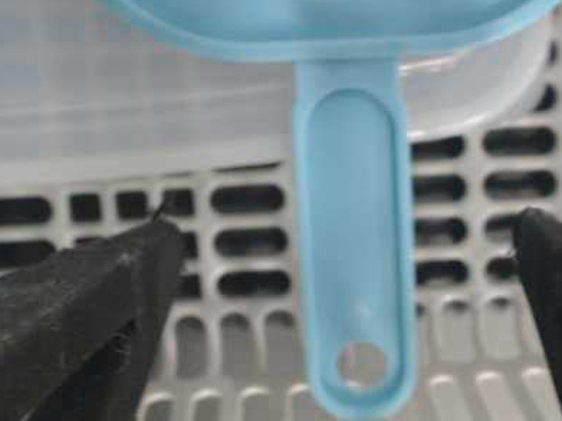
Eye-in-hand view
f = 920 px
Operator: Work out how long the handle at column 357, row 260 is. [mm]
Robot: ~81 millimeters
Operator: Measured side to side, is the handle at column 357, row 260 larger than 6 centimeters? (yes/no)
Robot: no
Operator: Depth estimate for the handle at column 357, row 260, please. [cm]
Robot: ~20.6 centimeters
